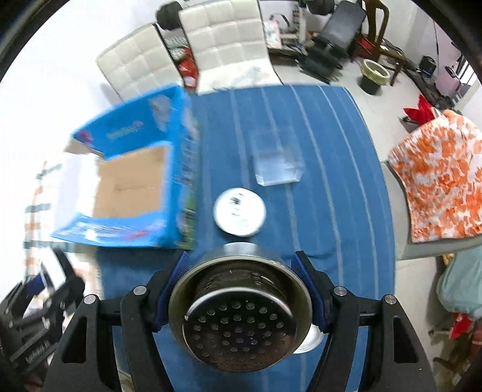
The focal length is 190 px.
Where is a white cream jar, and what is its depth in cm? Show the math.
Location: (239, 216)
Opposite edges: (214, 203), (264, 221)
Apparent size = sqrt((264 - 214)^2 + (221 - 203)^2) = 53 px
Actual size: about 7.4 cm
Distance = focal length * actual size / apparent size = 190 * 7.4 / 53 = 26.5 cm
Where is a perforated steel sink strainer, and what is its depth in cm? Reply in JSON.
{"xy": [239, 317], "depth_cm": 6.4}
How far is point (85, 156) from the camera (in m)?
0.33
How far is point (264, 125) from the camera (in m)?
0.32
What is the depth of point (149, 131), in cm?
31.6
